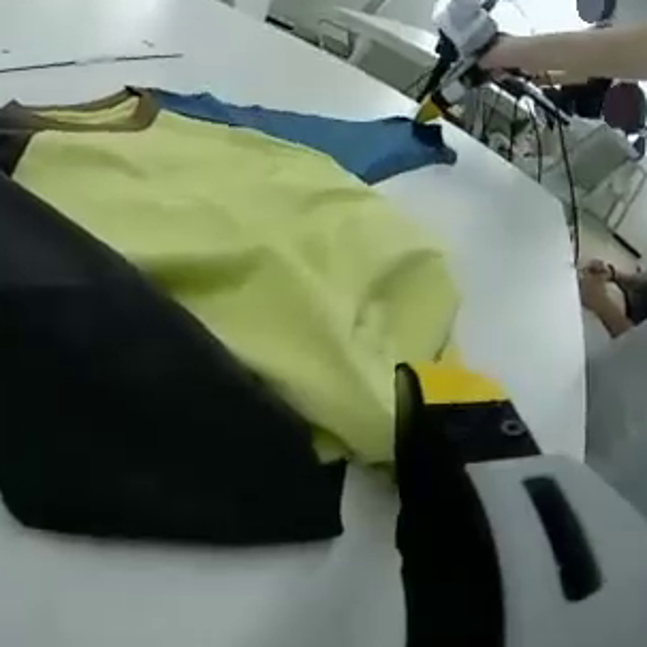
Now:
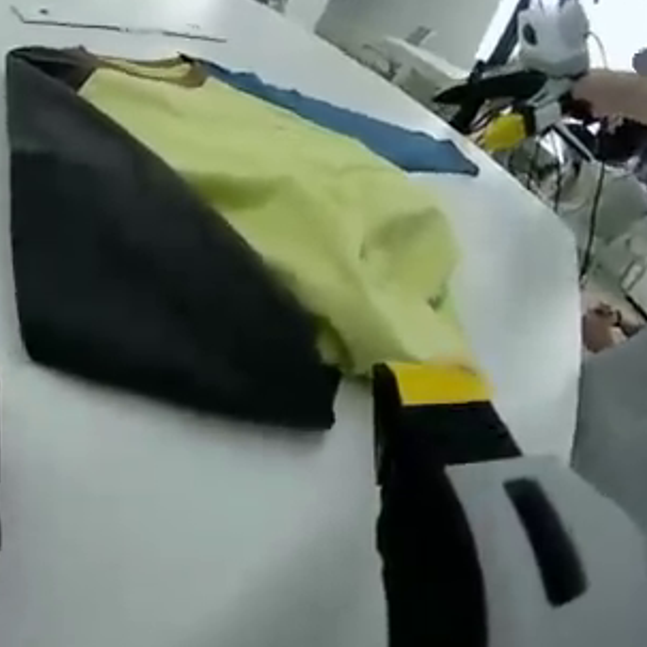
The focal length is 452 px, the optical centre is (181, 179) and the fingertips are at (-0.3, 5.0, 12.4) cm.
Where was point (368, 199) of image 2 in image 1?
[352, 246]
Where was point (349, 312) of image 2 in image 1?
[347, 409]
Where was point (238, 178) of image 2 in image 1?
[203, 255]
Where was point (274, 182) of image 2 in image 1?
[247, 255]
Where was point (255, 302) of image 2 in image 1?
[243, 416]
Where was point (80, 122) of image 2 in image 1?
[18, 219]
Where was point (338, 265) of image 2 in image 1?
[330, 349]
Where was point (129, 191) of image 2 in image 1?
[86, 306]
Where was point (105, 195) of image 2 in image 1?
[61, 318]
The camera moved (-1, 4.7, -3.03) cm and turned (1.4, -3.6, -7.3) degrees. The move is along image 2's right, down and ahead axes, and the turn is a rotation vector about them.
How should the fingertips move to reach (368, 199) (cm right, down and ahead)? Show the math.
Match in image 1: (352, 246)
Lens distortion: small
Without the rotation = (352, 246) rotated by (-1.4, 3.6, 7.3) degrees = (375, 283)
Parallax in y = 283 - 199 = 84 px
Pixels from centre = 283 - 179 = 104 px
Depth = (focal length * move down - pixels from centre * move ahead) / parallax = (452 * 4.7 - 104 * (-3.03)) / 84 = (2124.4 - (-315.12)) / 84 = 2439.52 / 84 = 29.0 cm
Right of the camera ≈ 12.8 cm
Down from the camera ≈ 1.4 cm
Offset = (right, down, depth) - fingertips = (12.8, 1.4, 29.0) - (-0.3, 5.0, 12.4) = (13.1, -3.6, 16.6) cm
If I closed now, would that point be between the fingertips? no
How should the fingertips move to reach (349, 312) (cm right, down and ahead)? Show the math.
Match in image 1: (347, 409)
Lens distortion: too large to triangulate
Depth ≈ 18.0 cm
Right of the camera ≈ 7.3 cm
Down from the camera ≈ 5.8 cm
Offset = (right, down, depth) - fingertips = (7.3, 5.8, 18.0) - (-0.3, 5.0, 12.4) = (7.6, 0.8, 5.6) cm
If I closed now, would that point be between the fingertips? no
